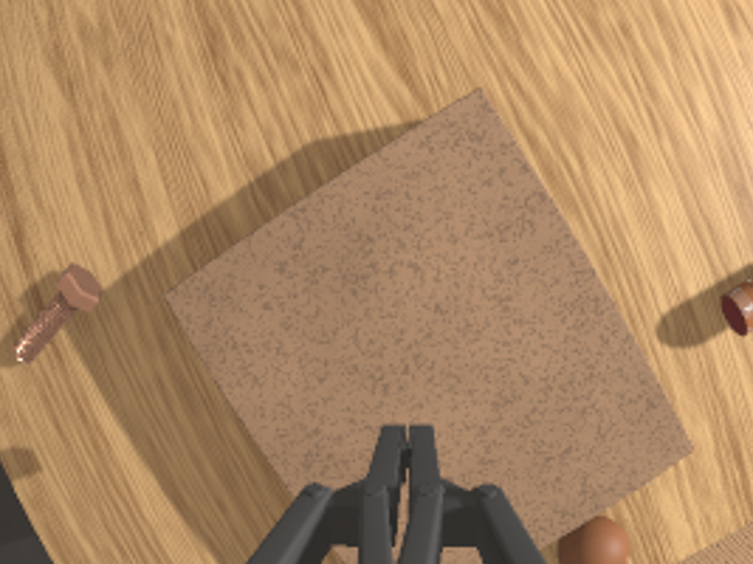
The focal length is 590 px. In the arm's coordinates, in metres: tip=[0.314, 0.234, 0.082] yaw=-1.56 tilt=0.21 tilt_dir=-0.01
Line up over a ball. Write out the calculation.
Ball: pixel (593, 551)
Where the gripper would land: (415, 387)
Offset right in the image ≈ 0.088 m
Offset up in the image ≈ -0.094 m
Image right, in the arm's axes = (cos(yaw), sin(yaw)) = (cos(-1.56), sin(-1.56)) = (0.011, -1.000)
Image up, in the arm's axes = (-sin(yaw), cos(yaw)) = (1.000, 0.011)
Move = offset right * image right + offset up * image up = 0.088 * (0.011, -1.000) + (-0.094) * (1.000, 0.011) = (-0.093, -0.089) m
Goal = tip + move = (0.314, 0.234) + (-0.093, -0.089) = (0.221, 0.145) m
Distance to move = sqrt((-0.093)^2 + (-0.089)^2) = 0.129 m
Lined up to begin with (within 0.02 m)? 0.129 >= 0.02, so no
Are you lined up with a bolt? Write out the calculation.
Bolt: pixel (71, 297)
Where the gripper would land: (415, 387)
Offset right in the image ≈ -0.188 m
Offset up in the image ≈ 0.039 m
Image right, in the arm's axes = (cos(yaw), sin(yaw)) = (cos(-1.56), sin(-1.56)) = (0.011, -1.000)
Image up, in the arm's axes = (-sin(yaw), cos(yaw)) = (1.000, 0.011)
Move = offset right * image right + offset up * image up = -0.188 * (0.011, -1.000) + 0.039 * (1.000, 0.011) = (0.037, 0.188) m
Goal = tip + move = (0.314, 0.234) + (0.037, 0.188) = (0.351, 0.422) m
Distance to move = sqrt(0.037^2 + 0.188^2) = 0.192 m
Lined up (within 0.02 m)? 0.192 >= 0.02, so no
